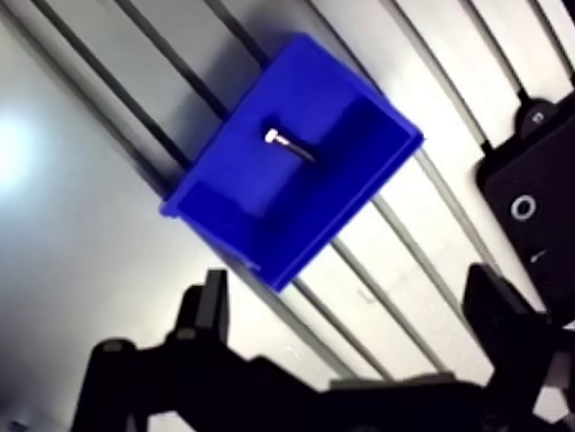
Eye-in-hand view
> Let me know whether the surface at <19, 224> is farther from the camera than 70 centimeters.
No
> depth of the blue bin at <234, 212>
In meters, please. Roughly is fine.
Approximately 0.39 meters
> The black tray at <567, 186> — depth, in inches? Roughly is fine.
Approximately 15 inches
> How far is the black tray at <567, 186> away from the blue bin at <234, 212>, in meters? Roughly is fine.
Approximately 0.29 meters
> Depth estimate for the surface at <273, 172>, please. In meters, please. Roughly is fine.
Approximately 0.39 meters
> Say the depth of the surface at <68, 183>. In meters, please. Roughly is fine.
Approximately 0.38 meters
